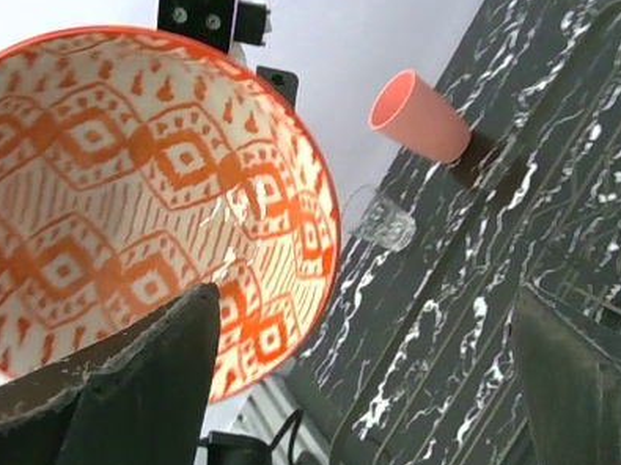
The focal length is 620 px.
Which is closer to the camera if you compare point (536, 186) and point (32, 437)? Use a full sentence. Between point (536, 186) and point (32, 437), the one more in the foreground is point (32, 437).
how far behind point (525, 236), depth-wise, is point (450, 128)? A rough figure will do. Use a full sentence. The distance from the camera to point (450, 128) minus the distance to point (525, 236) comes out to 0.14m.
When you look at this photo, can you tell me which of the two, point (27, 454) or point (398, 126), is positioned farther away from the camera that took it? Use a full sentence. Measured from the camera, the farther of point (27, 454) and point (398, 126) is point (398, 126).
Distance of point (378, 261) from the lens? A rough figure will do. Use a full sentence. The range from the camera to point (378, 261) is 0.77m.
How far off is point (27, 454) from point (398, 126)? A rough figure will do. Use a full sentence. In the real scene, point (398, 126) and point (27, 454) are separated by 0.64m, point to point.
